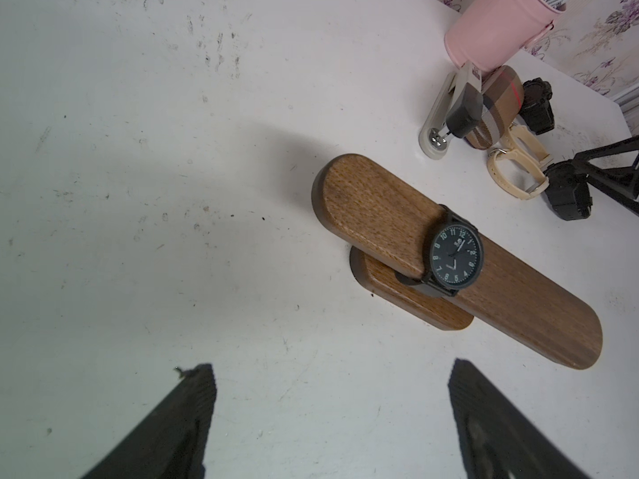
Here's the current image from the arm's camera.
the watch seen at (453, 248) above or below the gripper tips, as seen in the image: above
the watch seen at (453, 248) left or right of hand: right
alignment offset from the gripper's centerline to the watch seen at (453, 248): right: 77 mm, down: 21 mm
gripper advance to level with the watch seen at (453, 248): 100 mm
